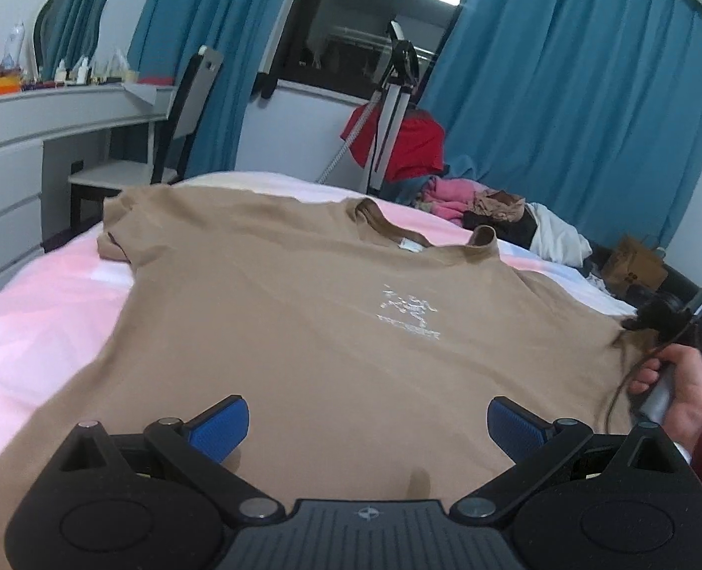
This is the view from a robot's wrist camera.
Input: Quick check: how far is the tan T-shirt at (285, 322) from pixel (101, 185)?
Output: about 51.2 inches
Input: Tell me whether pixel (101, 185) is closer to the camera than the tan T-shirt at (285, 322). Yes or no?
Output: no
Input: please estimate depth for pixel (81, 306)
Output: about 9.9 inches
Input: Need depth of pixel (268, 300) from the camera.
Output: about 12.5 inches
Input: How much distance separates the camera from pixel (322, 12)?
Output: about 61.8 inches
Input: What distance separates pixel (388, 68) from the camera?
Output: about 42.2 inches
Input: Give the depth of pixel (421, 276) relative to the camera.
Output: about 16.8 inches
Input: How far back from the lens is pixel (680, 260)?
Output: about 61.4 inches
